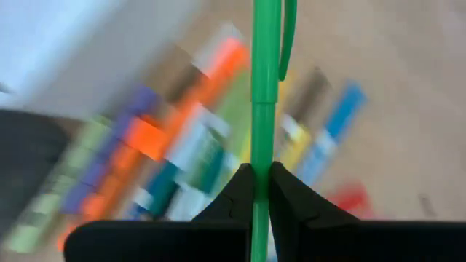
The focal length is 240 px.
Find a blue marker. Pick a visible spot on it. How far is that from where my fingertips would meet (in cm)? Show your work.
Where the fingertips would meet: at (257, 172), depth ≈ 10.9 cm
Blue marker: at (319, 155), depth ≈ 19.4 cm
Forward = object depth - fingertip depth = 19.4 - 10.9 = 8.5 cm
Right of the fingertips ≈ 5.9 cm
Down from the fingertips ≈ 0.0 cm
Straight-line distance = √(forward² + right² + down²) = √(8.5² + 5.9² + 0.0²) = 10.3 cm
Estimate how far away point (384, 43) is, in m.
0.21
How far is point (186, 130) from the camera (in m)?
0.21
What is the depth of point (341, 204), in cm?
18.3
